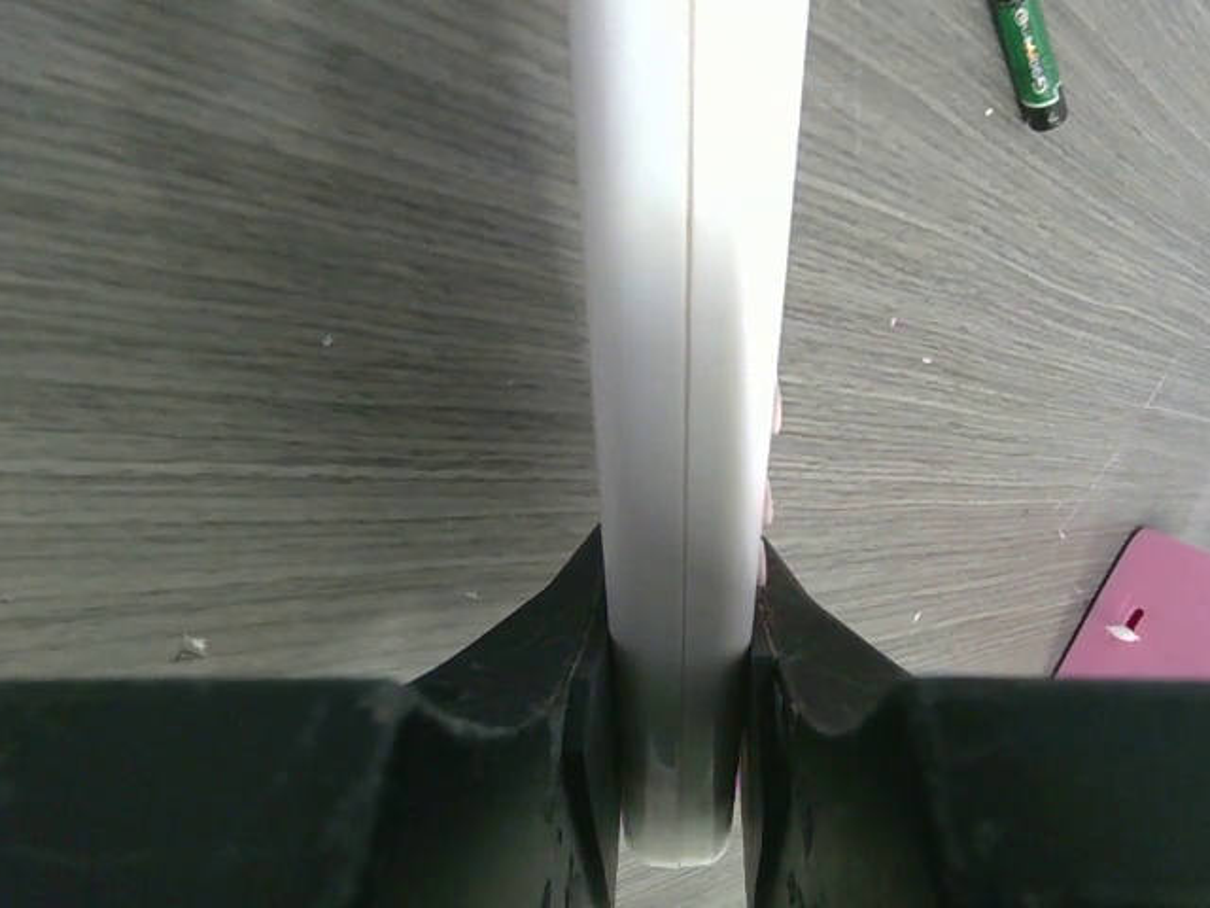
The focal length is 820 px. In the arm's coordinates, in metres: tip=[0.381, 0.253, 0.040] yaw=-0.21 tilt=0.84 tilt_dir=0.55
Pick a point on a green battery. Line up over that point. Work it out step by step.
Green battery: at (1038, 61)
Where the gripper would land: (611, 507)
Error right in the picture ≈ 0.123 m
Error up in the picture ≈ 0.092 m
Picture right, in the arm's axes = (cos(yaw), sin(yaw)) = (cos(-0.21), sin(-0.21)) = (0.978, -0.208)
Picture up, in the arm's axes = (-sin(yaw), cos(yaw)) = (0.208, 0.978)
Move = error right * picture right + error up * picture up = 0.123 * (0.978, -0.208) + 0.092 * (0.208, 0.978) = (0.139, 0.064) m
New position = tip + move = (0.381, 0.253) + (0.139, 0.064) = (0.520, 0.317) m
Length of the move = sqrt(0.139^2 + 0.064^2) = 0.153 m
Already lined up (within 0.02 m)? 0.153 >= 0.02, so no
